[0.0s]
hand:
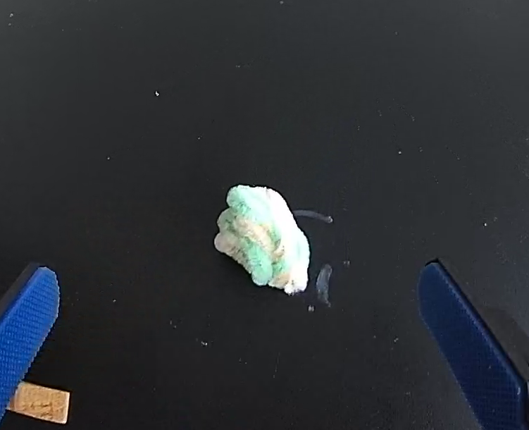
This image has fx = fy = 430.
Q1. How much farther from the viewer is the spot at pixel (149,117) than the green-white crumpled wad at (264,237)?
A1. 4.1 centimeters.

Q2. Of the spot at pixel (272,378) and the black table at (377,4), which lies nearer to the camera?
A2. The spot at pixel (272,378).

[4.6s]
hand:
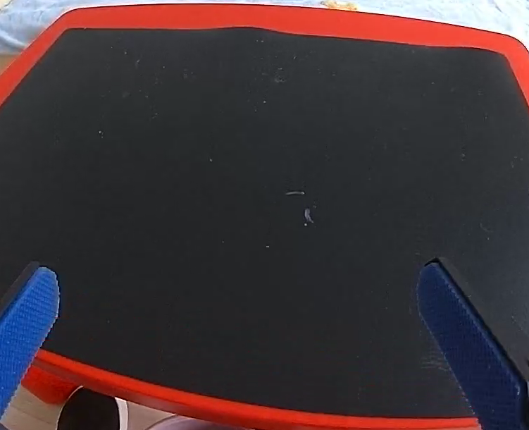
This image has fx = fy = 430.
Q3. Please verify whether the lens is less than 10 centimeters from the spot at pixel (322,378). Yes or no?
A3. No.

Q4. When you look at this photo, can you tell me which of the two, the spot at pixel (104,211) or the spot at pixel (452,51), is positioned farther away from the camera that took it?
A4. The spot at pixel (452,51).

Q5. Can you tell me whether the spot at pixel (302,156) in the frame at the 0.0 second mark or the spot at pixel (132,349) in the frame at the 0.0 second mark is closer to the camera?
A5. The spot at pixel (132,349) in the frame at the 0.0 second mark.

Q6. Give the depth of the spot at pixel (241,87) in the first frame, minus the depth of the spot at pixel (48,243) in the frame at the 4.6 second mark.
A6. -16.2 centimeters.

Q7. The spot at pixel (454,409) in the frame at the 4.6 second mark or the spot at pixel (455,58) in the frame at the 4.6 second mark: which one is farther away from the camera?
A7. The spot at pixel (455,58) in the frame at the 4.6 second mark.

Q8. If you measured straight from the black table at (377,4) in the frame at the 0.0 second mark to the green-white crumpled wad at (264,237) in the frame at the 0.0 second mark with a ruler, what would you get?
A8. 13.9 centimeters.

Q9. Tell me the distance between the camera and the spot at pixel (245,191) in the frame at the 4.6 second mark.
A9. 37.0 centimeters.

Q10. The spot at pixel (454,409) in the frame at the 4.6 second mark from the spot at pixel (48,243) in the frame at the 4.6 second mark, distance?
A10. 33.8 centimeters.

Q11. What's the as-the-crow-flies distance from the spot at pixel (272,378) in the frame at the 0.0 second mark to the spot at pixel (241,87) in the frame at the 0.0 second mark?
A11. 11.6 centimeters.

